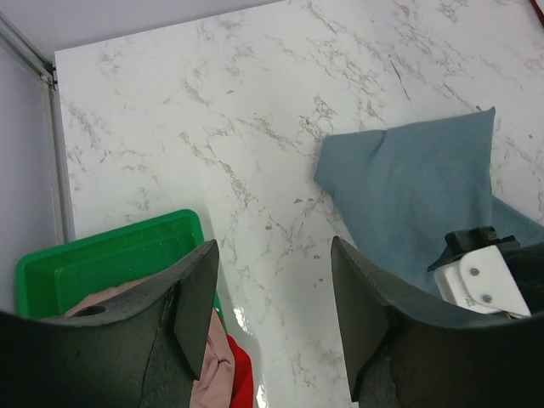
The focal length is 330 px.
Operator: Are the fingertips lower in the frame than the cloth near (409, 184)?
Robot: yes
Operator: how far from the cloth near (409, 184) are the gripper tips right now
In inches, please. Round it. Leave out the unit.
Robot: 17
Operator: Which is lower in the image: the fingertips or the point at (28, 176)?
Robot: the fingertips
